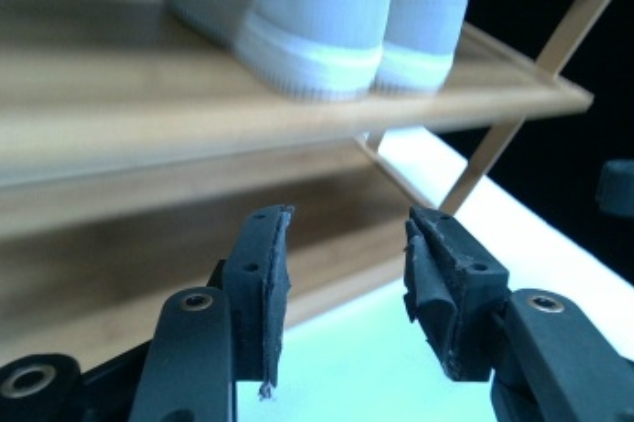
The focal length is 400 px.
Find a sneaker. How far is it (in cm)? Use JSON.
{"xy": [307, 42], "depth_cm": 17.1}
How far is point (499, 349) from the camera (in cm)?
7.3
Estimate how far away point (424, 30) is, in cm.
19.7
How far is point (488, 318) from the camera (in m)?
0.076
